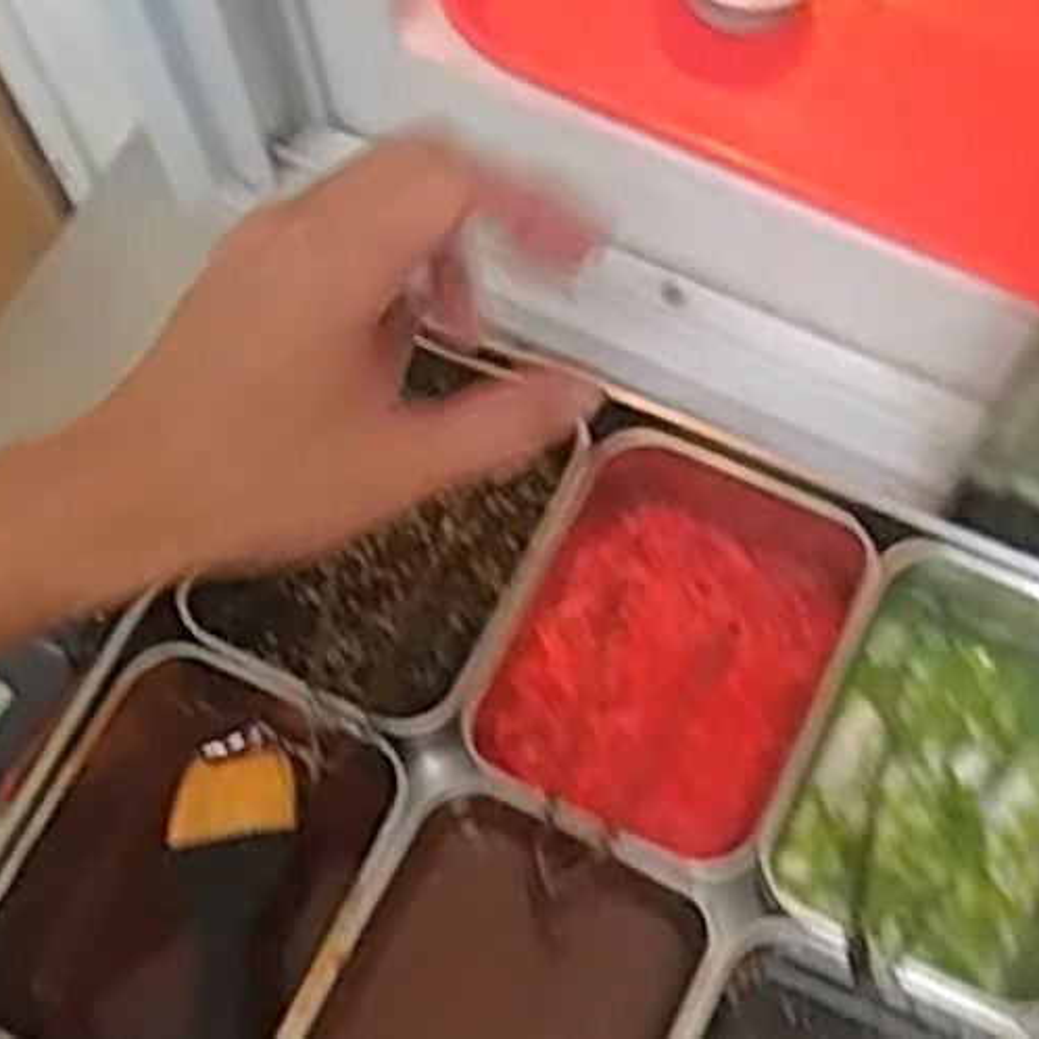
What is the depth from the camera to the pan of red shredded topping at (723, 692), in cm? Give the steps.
Edge pixels: (736, 463), (573, 829)
True span across the line of sight: about 13.9 cm
Apparent span = sqrt((736 - 573)^2 + (829 - 463)^2) = 401 px
Focal length: about 1530 px
Depth = focal length * true span / apparent span = 1530 * 13.9 / 401 = 53.0 cm
